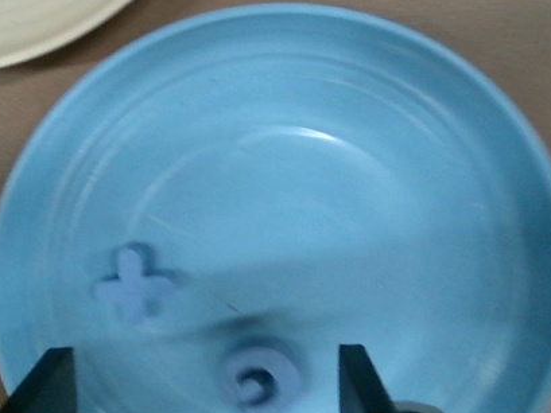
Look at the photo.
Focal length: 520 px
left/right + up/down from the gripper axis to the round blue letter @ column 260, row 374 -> 1.9 cm right and 2.3 cm down in the gripper's own frame.
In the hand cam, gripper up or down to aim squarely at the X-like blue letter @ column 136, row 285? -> Up, in the image.
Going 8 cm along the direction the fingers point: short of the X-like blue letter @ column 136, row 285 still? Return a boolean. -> false
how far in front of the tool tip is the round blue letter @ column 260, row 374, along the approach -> Still 3.5 cm.
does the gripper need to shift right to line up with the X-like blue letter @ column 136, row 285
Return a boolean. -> false
